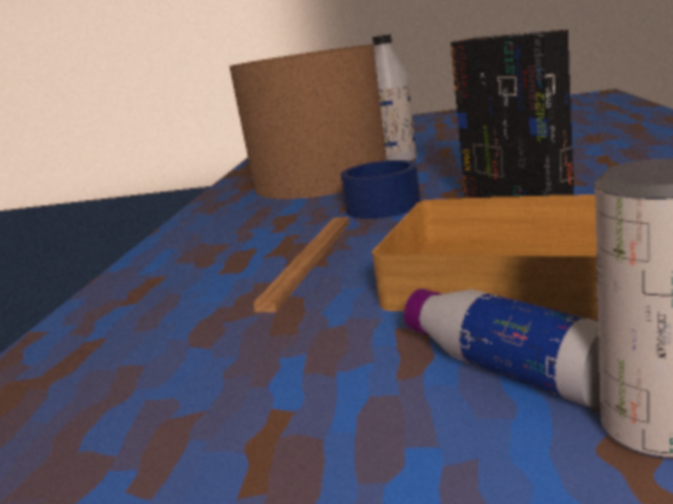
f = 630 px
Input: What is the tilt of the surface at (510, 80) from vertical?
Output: 0°.
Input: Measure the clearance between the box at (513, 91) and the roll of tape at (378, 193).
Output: 0.054 metres.
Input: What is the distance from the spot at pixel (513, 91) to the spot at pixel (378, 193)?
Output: 0.190 metres.
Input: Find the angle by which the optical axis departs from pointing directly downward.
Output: 71°.
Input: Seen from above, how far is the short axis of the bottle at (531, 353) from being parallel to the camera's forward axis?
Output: 49°.
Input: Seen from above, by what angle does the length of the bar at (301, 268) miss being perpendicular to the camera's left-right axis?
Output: 20°.
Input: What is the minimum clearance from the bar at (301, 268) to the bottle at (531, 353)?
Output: 0.136 metres.
